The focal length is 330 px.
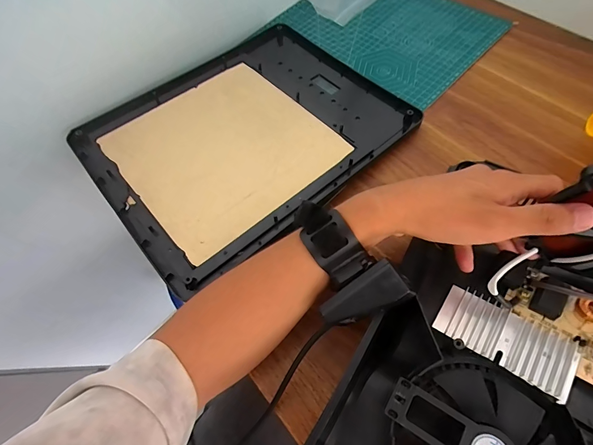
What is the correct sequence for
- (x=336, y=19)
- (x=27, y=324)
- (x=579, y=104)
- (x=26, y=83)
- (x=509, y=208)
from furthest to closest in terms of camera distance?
(x=27, y=324)
(x=336, y=19)
(x=579, y=104)
(x=26, y=83)
(x=509, y=208)

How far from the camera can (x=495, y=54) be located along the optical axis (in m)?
0.45

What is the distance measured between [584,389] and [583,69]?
0.39 metres

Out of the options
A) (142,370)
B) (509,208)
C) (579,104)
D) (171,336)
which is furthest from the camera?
(579,104)

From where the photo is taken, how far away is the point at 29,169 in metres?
0.44

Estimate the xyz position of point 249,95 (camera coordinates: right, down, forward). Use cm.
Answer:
(-6.4, -17.0, 43.9)

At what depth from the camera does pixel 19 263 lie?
0.65 meters

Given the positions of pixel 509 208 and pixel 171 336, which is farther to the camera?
pixel 171 336

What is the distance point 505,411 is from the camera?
0.24 metres

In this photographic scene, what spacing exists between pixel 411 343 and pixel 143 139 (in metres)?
0.39

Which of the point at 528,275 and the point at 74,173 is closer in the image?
the point at 528,275

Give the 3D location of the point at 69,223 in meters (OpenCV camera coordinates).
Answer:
(-0.465, 0.001, 0.668)

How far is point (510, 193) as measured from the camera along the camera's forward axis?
9.24 inches

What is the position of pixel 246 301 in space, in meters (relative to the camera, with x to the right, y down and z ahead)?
(-0.040, 0.063, 0.257)

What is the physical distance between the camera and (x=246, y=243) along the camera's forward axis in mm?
327

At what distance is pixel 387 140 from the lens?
0.39 meters

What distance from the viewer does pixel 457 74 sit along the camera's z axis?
0.44 m

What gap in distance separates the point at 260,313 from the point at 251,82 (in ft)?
1.07

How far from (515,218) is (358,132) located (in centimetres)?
22.2

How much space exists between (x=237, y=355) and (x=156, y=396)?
6.2 centimetres

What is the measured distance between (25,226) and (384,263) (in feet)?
2.17

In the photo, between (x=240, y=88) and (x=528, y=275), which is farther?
(x=240, y=88)

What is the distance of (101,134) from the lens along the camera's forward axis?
42.0 cm
